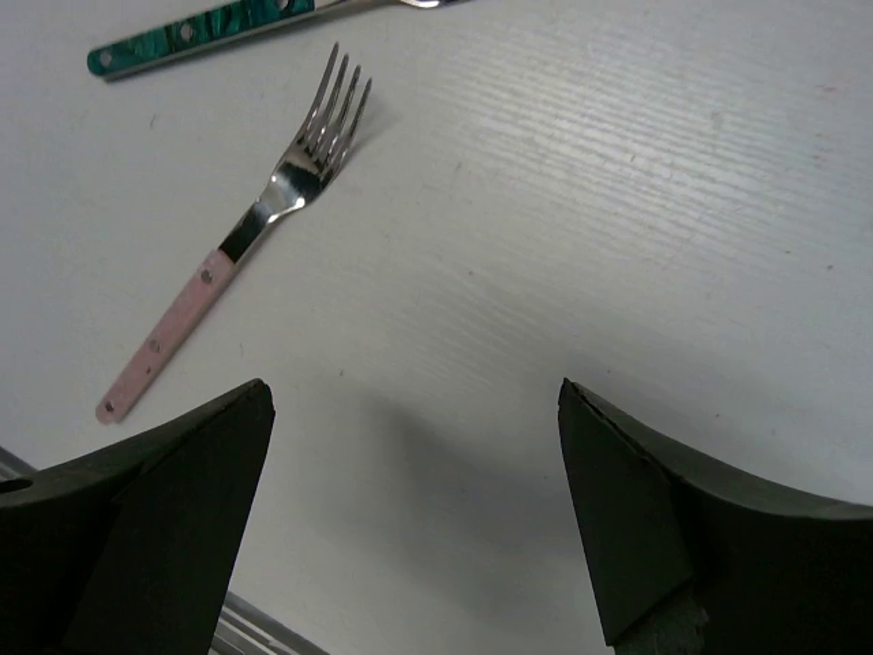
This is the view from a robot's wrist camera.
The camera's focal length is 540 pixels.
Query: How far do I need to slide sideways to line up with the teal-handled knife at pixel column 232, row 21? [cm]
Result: Left by 7.8 cm
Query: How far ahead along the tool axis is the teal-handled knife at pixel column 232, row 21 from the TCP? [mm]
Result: 152 mm
